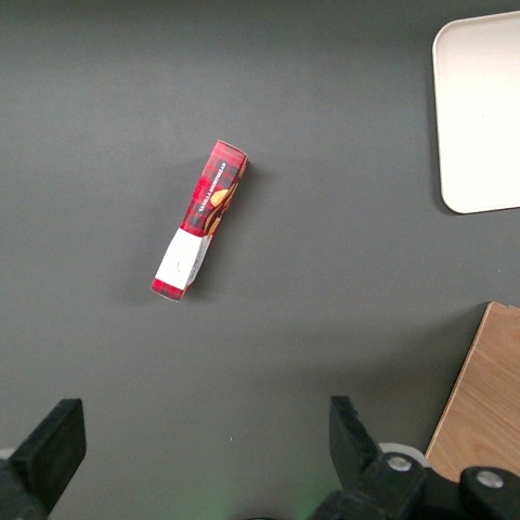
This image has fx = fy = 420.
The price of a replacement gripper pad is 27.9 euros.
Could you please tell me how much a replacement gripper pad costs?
A replacement gripper pad costs 27.9 euros.

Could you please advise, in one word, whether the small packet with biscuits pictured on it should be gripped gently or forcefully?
Gently

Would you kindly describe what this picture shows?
A red and white packet lies on a dark grey surface, with part of a pale tray at the upper right, a wooden board or block at the lower right, and black gripper parts along the bottom edge.

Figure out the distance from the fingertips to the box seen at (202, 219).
38.0 cm.

